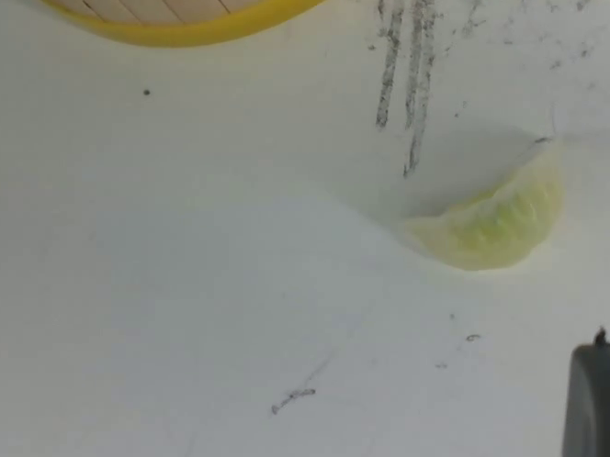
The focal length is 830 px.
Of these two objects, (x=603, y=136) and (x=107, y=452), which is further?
(x=107, y=452)

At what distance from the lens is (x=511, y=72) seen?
28.7 cm

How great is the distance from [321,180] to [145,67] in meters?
0.10

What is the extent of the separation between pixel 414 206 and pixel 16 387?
0.16 meters

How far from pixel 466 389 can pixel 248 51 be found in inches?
6.16

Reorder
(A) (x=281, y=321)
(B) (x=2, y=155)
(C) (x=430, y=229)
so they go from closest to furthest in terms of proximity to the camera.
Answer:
(C) (x=430, y=229), (A) (x=281, y=321), (B) (x=2, y=155)

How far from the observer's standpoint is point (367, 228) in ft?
0.94

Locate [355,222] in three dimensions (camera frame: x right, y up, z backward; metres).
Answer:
(0.018, 0.002, -0.290)

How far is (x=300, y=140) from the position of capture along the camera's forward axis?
0.31 metres

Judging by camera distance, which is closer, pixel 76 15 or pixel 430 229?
pixel 430 229

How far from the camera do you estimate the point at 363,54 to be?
31.0 centimetres

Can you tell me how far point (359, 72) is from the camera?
30.8 cm

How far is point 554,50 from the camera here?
28.4 centimetres

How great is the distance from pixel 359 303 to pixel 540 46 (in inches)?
4.32

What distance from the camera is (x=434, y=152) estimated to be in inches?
11.32

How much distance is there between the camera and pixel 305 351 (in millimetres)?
282

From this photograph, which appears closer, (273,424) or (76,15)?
(273,424)

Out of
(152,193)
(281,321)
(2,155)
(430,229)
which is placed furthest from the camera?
(2,155)

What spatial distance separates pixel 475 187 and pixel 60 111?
17.9cm

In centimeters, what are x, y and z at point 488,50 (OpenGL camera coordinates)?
(6.5, 6.4, -29.3)

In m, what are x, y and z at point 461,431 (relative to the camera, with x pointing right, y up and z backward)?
(0.048, -0.063, -0.256)

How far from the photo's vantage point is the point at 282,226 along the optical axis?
29.9 centimetres

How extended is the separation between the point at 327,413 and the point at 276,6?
153 millimetres
